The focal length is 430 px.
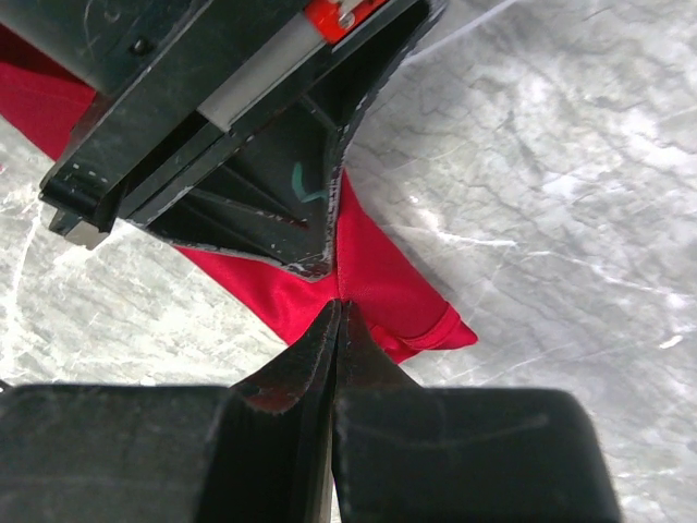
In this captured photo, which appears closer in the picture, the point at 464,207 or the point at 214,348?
the point at 464,207

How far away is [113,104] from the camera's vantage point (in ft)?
0.267

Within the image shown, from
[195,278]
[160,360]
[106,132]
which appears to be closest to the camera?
[106,132]

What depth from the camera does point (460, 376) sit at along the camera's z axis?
0.682ft

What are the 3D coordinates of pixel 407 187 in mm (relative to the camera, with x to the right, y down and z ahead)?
(21, -29, 177)

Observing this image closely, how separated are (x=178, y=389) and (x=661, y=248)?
19.4 cm

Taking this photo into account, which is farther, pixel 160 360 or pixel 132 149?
pixel 160 360

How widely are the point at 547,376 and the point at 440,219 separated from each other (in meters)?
0.093

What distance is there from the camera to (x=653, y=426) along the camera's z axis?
0.664 ft

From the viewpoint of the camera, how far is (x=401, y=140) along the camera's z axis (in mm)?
171

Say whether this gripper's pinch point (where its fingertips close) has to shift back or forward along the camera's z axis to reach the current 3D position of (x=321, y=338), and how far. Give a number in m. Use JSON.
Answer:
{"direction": "back", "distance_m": 0.043}

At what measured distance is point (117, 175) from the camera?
0.093 meters

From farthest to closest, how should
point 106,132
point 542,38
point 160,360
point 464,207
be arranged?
point 160,360 > point 464,207 > point 542,38 > point 106,132

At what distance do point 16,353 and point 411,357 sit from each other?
9.08 inches

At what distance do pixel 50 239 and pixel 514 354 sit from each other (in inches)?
9.30

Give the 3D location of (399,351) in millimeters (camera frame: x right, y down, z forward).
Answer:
(20, 43, 200)

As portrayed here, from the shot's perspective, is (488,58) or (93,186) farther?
(488,58)

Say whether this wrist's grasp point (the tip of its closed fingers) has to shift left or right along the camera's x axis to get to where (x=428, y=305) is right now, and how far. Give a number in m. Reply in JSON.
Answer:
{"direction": "right", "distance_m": 0.032}

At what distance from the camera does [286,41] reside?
0.247ft

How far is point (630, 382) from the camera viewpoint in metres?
0.195

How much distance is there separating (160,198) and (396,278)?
0.082 meters

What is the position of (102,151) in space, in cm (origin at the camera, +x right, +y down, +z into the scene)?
(-5.3, -2.2, 8.8)

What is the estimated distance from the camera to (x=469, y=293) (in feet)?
0.626

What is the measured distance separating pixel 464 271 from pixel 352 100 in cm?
10.7

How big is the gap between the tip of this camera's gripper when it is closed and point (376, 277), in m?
0.017

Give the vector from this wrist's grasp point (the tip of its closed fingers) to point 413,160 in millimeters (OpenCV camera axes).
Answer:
(28, -58, 24)

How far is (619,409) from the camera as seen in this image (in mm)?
202
